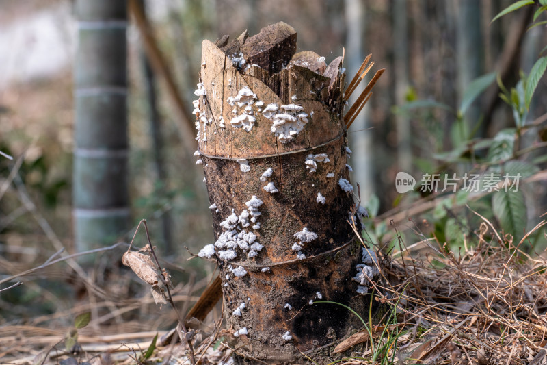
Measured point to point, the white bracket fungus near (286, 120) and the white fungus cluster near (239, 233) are 9.8 centimeters apart.
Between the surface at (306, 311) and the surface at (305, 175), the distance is 10.9 centimeters.
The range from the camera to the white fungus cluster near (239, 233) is 47.4 centimeters.
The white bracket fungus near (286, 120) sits 45.3 centimeters from the camera.
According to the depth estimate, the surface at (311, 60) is 48.8 centimeters from the camera.
